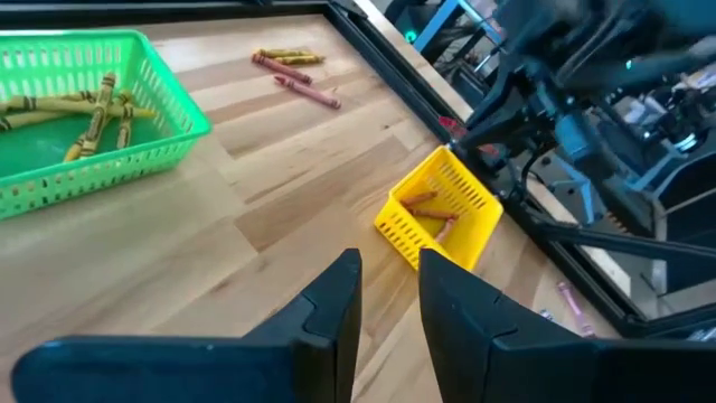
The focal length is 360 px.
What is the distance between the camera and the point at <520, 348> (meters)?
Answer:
0.053 m
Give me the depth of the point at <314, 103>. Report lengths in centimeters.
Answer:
46.6 cm
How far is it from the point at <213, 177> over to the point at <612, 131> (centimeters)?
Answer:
181.0 cm
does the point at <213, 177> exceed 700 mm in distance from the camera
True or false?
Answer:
false
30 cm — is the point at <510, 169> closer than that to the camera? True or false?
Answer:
false
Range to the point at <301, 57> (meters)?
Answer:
0.491 m
